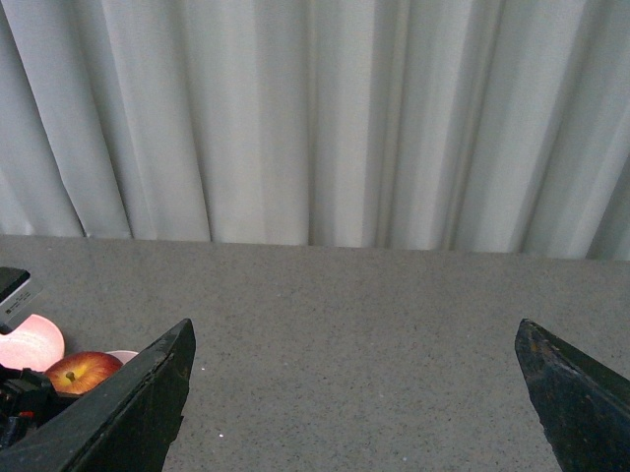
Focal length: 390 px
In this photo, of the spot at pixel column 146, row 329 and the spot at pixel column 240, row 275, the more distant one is the spot at pixel column 240, row 275.
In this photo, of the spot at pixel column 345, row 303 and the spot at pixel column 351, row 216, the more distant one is the spot at pixel column 351, row 216.
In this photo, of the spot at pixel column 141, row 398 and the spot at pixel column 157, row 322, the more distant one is the spot at pixel column 157, row 322.
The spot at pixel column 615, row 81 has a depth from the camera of 538 mm.
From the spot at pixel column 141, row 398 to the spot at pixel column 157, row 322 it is 487 mm.
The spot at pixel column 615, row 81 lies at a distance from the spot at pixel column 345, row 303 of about 486 mm.
